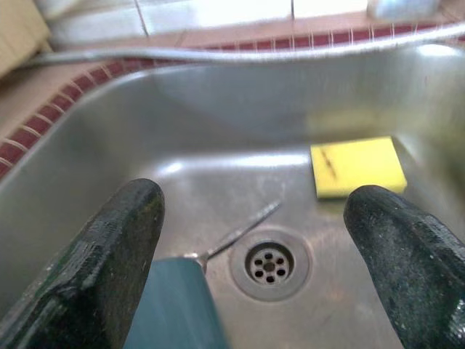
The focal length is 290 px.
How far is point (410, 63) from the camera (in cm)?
28.2
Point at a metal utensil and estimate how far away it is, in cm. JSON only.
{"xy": [267, 211], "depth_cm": 34.8}
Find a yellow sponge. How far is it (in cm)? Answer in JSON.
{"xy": [344, 165], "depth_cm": 33.7}
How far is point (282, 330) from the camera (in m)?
0.259
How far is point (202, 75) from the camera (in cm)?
32.4
